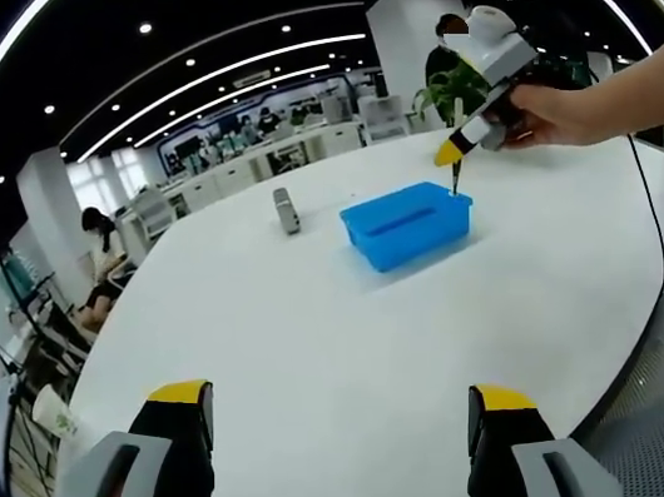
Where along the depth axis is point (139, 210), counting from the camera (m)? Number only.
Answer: 2.35
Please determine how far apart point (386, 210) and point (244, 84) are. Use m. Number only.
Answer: 5.42
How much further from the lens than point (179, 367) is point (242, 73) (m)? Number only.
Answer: 3.86
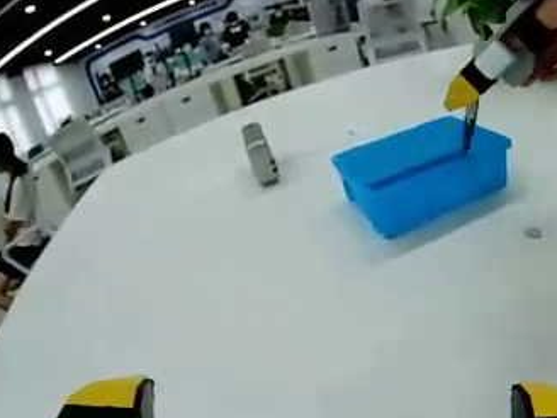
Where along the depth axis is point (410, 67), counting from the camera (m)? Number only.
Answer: 0.93
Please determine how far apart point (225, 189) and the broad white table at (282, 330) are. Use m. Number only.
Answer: 0.33
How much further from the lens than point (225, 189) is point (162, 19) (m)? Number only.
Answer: 4.19
